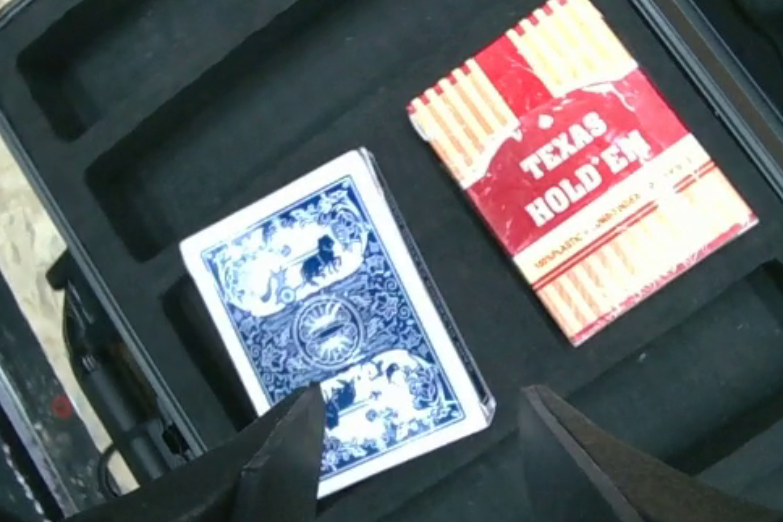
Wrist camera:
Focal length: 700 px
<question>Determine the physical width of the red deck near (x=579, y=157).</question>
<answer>approx. 2.6 in</answer>
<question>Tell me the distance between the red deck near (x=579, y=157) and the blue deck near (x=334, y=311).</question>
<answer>approx. 3.5 in</answer>
